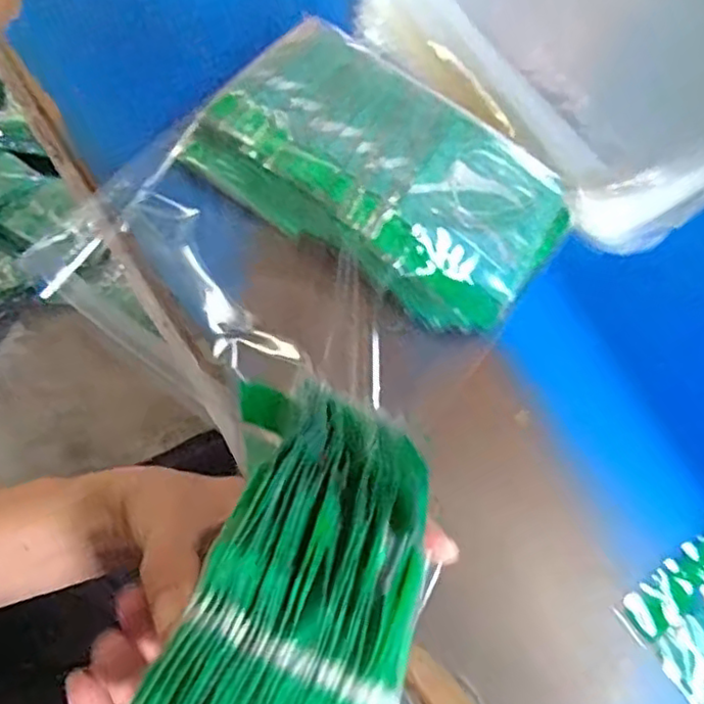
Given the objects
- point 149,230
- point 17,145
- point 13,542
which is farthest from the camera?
point 17,145

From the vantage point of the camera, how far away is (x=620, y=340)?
487mm

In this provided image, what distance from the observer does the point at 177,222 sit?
0.510 metres

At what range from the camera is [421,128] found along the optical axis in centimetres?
48.7

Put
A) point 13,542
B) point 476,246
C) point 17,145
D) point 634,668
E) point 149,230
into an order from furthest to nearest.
1. point 17,145
2. point 149,230
3. point 476,246
4. point 634,668
5. point 13,542

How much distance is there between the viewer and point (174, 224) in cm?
51.1

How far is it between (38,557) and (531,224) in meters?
0.380

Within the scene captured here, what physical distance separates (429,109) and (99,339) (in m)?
0.971

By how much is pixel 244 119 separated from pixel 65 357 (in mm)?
936

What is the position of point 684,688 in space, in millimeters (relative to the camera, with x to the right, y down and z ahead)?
(193, 196, 390)

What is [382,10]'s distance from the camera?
1.976 ft

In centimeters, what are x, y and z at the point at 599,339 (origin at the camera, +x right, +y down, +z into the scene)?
(17.6, -0.9, 48.4)

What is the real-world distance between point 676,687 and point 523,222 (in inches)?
12.16

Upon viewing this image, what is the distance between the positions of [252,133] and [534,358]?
0.250 metres

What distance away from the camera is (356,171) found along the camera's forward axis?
1.541 feet

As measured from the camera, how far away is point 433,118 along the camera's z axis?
49.3 cm

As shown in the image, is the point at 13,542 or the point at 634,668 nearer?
the point at 13,542

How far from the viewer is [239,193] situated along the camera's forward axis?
0.496m

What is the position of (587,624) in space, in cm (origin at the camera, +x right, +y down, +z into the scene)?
(14.3, 16.6, 40.9)

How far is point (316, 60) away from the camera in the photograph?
1.670 feet

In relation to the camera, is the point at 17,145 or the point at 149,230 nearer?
the point at 149,230

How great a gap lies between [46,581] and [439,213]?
331mm
